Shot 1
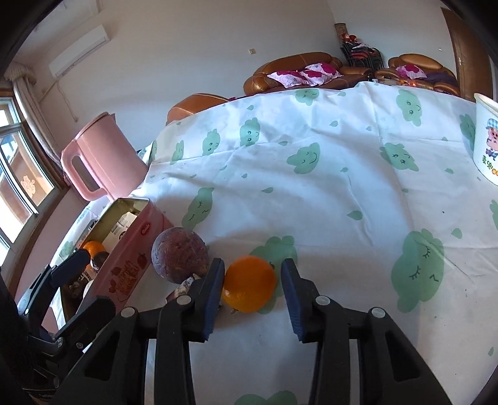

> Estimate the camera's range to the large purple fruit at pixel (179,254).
5.3 inches, roughly.
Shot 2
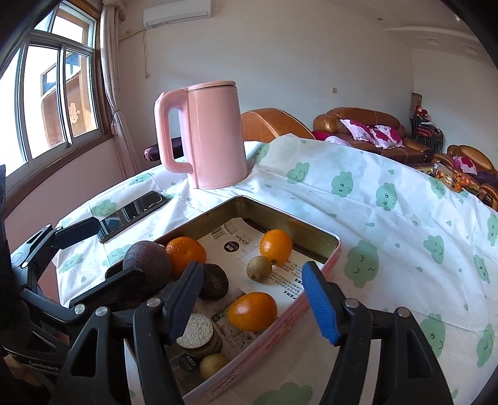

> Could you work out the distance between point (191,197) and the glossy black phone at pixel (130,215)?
Just about 4.9 inches.
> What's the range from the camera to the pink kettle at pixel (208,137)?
Approximately 13.1 inches.
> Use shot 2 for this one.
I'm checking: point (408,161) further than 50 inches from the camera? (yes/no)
Yes.
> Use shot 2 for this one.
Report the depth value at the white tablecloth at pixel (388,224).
That's 9.5 inches.
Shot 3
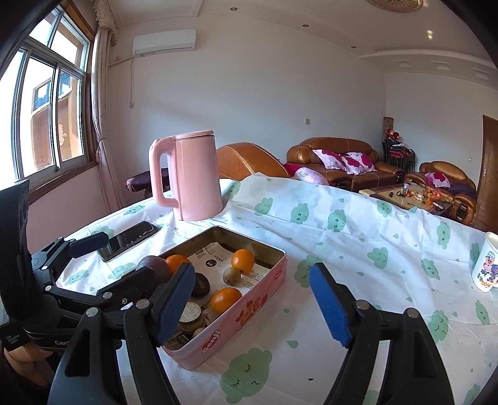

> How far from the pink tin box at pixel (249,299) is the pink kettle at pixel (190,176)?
About 12.8 inches apart.
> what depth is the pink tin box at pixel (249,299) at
7.8 inches from the camera.
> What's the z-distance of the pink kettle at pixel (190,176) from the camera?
I'd say 16.8 inches.
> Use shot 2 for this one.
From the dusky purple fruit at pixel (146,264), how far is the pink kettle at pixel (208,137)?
Looks like 10.6 inches.
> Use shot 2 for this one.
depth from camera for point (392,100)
That's 94.2 inches.
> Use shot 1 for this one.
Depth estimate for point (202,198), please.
9.5 inches, roughly.
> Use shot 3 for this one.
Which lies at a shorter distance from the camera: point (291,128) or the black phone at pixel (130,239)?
The black phone at pixel (130,239) sits closer.
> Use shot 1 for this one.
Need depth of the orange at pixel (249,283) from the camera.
Roughly 4.6 inches.
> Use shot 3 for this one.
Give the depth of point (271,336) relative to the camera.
Its depth is about 7.3 inches.
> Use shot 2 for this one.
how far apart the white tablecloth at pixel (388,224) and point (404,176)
It's about 4.9 inches.
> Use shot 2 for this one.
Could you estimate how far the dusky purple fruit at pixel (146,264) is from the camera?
Its depth is about 5.4 inches.
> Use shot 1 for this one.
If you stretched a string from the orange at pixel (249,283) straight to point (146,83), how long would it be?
The distance is about 99.9 inches.
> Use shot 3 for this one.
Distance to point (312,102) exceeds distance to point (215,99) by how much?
Just about 19.3 inches.
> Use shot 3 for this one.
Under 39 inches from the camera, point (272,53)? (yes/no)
No.
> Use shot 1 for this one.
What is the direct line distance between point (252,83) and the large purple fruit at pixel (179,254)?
I'd say 103.7 inches.
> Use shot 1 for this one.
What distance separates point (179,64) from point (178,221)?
That's roughly 98.7 inches.
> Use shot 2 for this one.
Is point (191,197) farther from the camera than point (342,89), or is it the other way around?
Point (342,89), I'd say.
